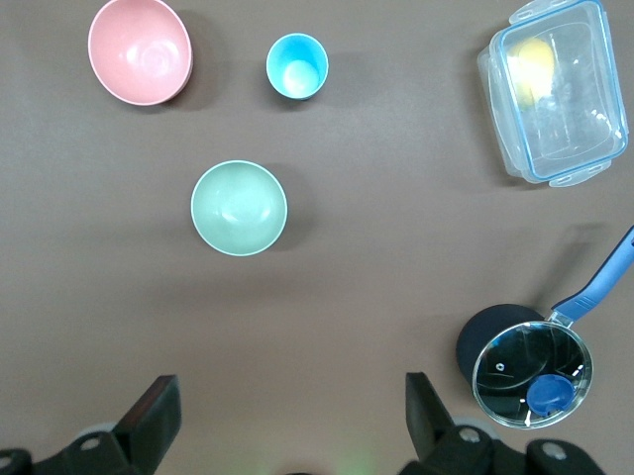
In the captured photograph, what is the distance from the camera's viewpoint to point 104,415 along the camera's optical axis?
66.5 centimetres

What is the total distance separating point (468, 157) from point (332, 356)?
1.250 ft

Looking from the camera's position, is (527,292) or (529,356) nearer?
(529,356)

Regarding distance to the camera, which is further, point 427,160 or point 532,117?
point 427,160

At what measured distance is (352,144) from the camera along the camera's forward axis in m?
0.57

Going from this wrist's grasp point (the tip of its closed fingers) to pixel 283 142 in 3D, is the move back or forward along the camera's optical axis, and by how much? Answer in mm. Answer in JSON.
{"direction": "forward", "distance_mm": 406}

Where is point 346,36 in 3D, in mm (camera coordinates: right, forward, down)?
(38, 539, -287)

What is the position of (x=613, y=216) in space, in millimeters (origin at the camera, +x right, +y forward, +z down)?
(451, 582, -35)

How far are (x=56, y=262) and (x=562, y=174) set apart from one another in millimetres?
760

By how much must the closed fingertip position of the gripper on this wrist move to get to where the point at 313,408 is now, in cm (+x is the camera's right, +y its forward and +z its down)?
(0.1, 49.2, 23.1)

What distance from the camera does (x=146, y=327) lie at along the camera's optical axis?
631 millimetres

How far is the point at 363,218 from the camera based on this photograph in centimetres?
59.0

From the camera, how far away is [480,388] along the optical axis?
1.849 ft

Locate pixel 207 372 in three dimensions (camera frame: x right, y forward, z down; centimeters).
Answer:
(-18.9, 64.6, 22.6)

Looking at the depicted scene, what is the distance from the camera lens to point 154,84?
54.1cm

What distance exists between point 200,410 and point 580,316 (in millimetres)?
617

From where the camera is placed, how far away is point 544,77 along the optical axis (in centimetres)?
49.4

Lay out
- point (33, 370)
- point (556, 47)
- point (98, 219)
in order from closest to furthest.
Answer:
point (556, 47) → point (98, 219) → point (33, 370)

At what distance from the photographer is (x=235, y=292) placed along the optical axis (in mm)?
617

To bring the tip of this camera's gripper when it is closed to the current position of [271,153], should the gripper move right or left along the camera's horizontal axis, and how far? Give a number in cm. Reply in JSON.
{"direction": "left", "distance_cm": 6.0}

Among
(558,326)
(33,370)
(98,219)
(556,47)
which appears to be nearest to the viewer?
(556,47)

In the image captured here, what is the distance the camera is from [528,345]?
0.55 metres

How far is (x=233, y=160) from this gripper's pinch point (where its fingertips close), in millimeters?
464

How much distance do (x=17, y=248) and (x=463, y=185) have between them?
0.71 meters

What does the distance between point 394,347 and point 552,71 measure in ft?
1.50

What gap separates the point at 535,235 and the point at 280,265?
15.72 inches

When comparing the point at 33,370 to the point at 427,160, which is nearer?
the point at 427,160
